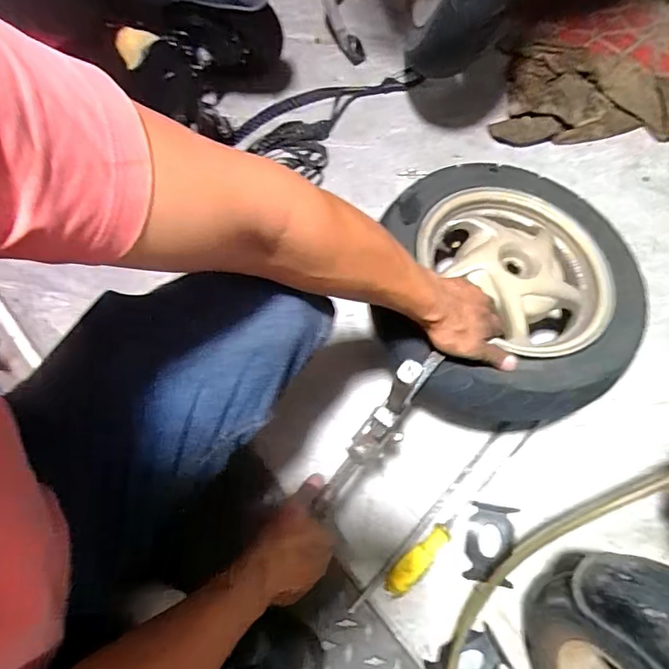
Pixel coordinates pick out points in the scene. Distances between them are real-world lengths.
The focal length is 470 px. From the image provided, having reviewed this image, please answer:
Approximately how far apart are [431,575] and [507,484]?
0.17 m

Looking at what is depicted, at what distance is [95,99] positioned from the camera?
0.23 m

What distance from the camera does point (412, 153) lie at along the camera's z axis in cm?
85.5

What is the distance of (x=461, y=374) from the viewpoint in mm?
557

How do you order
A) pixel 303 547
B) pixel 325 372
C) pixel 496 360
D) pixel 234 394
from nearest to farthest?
1. pixel 234 394
2. pixel 303 547
3. pixel 496 360
4. pixel 325 372

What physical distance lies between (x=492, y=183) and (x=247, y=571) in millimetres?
596

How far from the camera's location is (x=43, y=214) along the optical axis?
8.16 inches

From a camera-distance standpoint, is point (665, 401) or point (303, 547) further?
point (665, 401)

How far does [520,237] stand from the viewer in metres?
0.66

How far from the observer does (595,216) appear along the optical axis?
66.4cm

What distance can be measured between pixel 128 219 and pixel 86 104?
53 millimetres

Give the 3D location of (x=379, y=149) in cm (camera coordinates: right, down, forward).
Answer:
(8.7, -35.3, 88.0)

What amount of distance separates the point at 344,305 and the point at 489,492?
37.0cm

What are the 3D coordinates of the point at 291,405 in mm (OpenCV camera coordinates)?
(-69, 118, 792)

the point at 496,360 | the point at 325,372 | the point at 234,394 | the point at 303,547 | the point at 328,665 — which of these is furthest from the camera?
the point at 325,372

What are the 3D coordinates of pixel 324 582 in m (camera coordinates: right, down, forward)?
(-0.012, 0.356, 0.690)

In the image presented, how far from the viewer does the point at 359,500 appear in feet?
2.35

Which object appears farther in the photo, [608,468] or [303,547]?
[608,468]

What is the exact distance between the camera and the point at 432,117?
88.4 centimetres

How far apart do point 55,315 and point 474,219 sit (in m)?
0.78

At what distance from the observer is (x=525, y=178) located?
0.69 metres

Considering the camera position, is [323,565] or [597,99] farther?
[597,99]

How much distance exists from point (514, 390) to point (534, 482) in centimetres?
22.8
